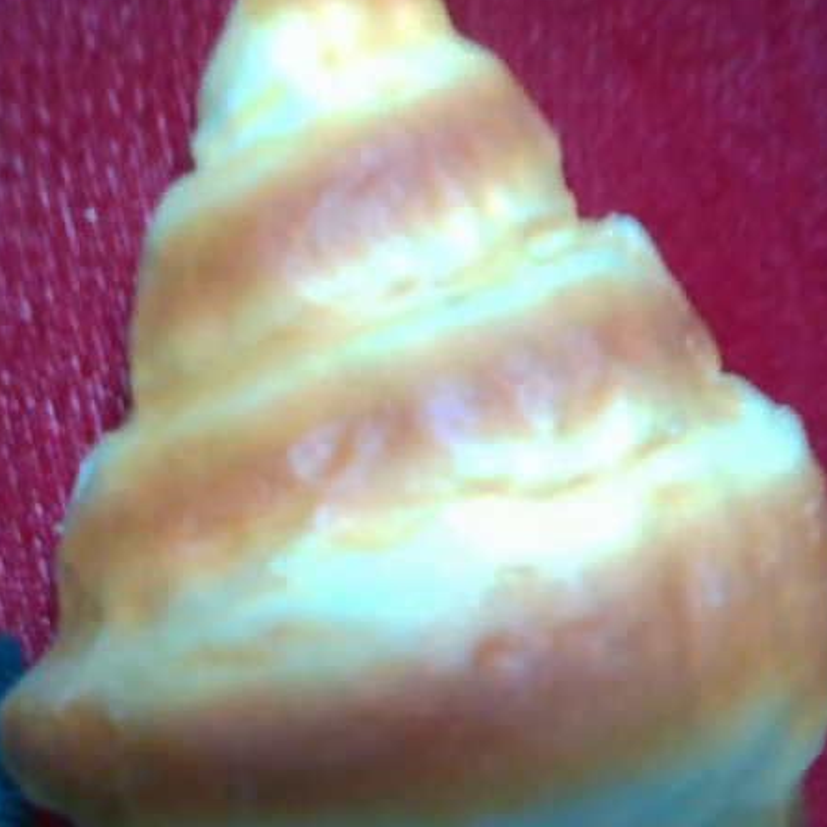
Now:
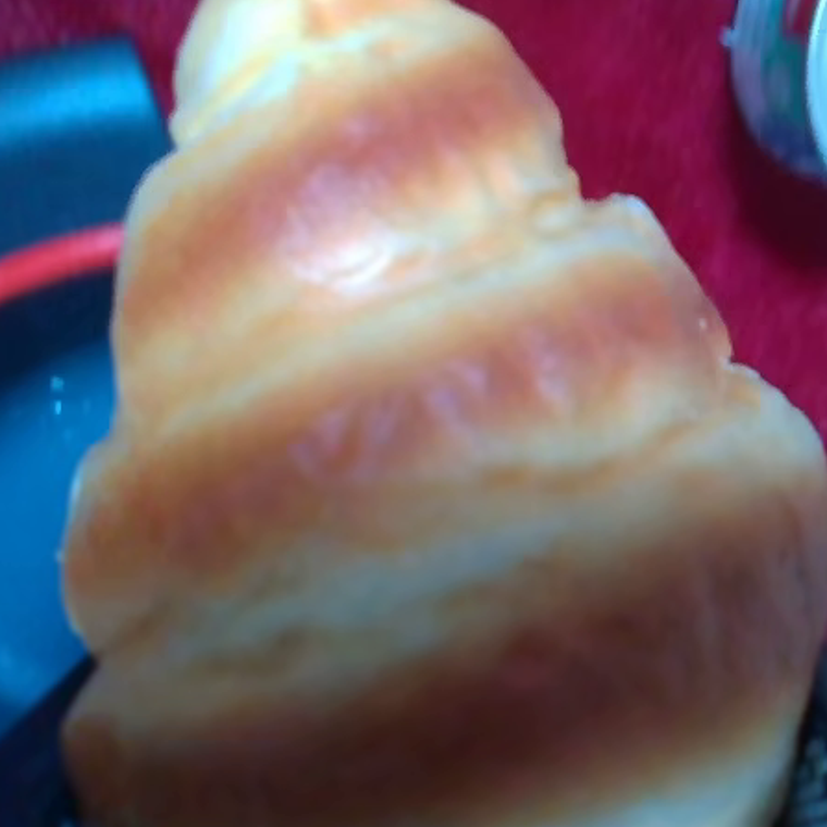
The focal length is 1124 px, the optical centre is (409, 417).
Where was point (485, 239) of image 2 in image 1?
moved
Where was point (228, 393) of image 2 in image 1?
moved
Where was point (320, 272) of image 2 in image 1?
moved
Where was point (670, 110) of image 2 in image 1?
out of view
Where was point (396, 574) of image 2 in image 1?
moved
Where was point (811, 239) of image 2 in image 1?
out of view
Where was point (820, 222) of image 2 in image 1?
out of view
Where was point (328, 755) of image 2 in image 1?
moved
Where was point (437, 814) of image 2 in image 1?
moved
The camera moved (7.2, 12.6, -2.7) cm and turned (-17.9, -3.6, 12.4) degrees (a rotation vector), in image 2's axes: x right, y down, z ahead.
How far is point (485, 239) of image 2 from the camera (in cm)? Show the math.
In image 1: it moved, so can't triangulate
Estimated depth ≈ 9.0 cm
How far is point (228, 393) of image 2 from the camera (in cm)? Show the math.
In image 1: it moved, so can't triangulate
Estimated depth ≈ 8.6 cm
